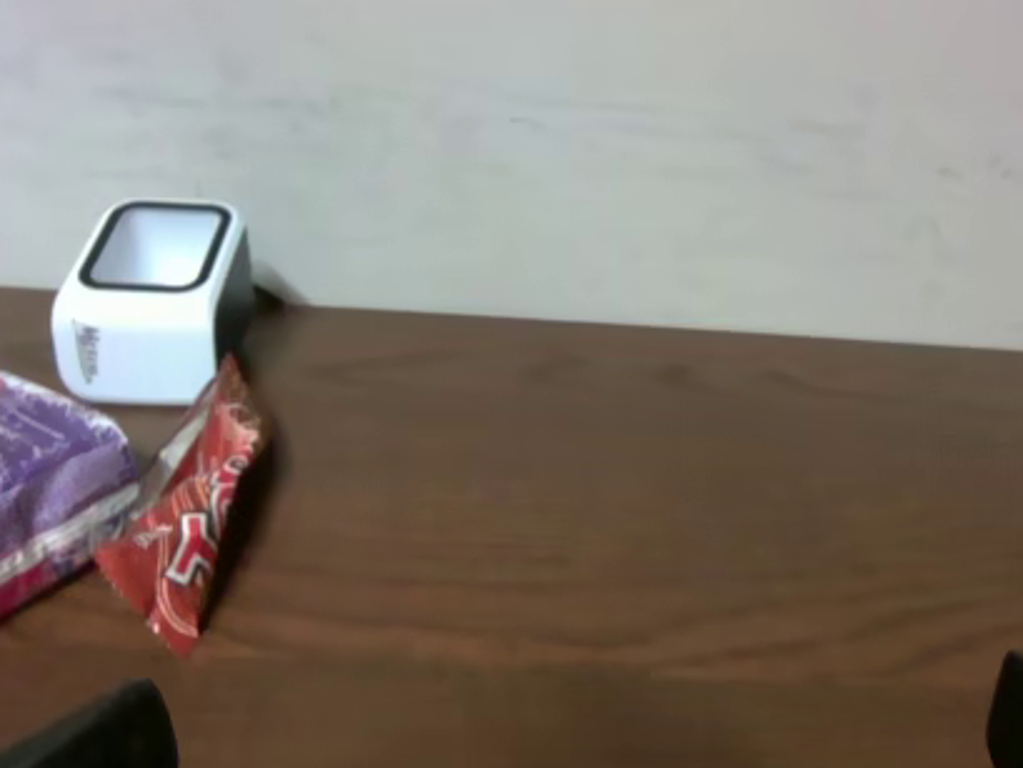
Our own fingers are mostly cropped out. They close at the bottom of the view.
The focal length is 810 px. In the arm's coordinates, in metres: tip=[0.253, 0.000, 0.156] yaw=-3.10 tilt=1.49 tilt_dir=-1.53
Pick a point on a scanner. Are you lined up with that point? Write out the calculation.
Scanner: at (151, 298)
Going straight down, the gripper lands: below the image
Gap right in the image ≈ -0.226 m
Gap up in the image ≈ 0.362 m
Image right, in the arm's axes = (cos(yaw), sin(yaw)) = (cos(-3.10), sin(-3.10)) = (-0.999, -0.042)
Image up, in the arm's axes = (-sin(yaw), cos(yaw)) = (0.042, -0.999)
Move = gap right × image right + gap up × image up = -0.226 × (-0.999, -0.042) + 0.362 × (0.042, -0.999) = (0.241, -0.352) m
New position = tip + move = (0.253, 0.000) + (0.241, -0.352) = (0.494, -0.352) m
Distance to move = √(0.241² + (-0.352)²) = 0.427 m
Lined up (within 0.02 m)? 0.427 ≥ 0.02, so no
